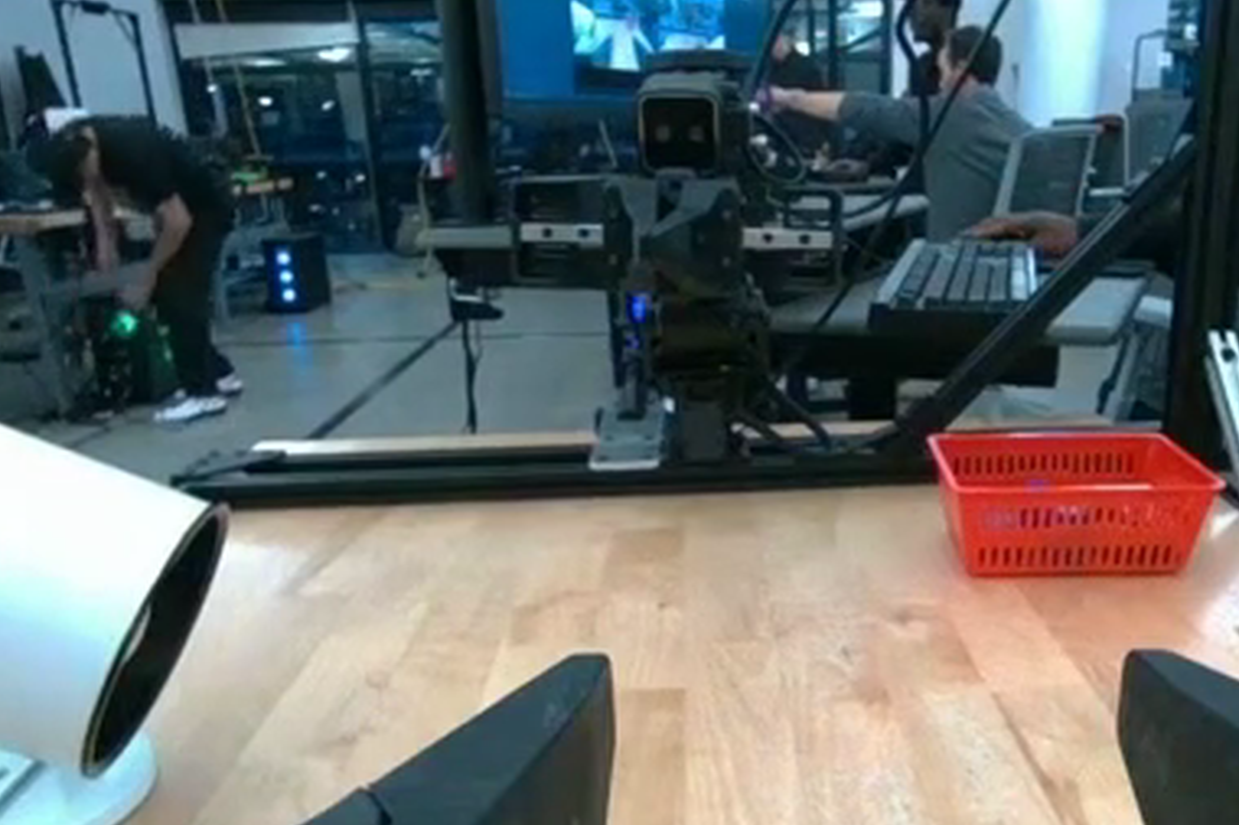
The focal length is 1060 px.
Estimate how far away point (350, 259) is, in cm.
501.6
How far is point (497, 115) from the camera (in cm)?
109.1
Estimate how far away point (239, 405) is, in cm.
350.3
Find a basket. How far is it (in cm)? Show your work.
Pixel: (1071, 503)
Endpoints: (947, 505), (1208, 505)
Apparent size = 1208 - 947 = 261 px
Physical size ≈ 14.5 cm
Depth = focal length · physical size / apparent size = 1060 · 14.5 / 261 = 58.9 cm
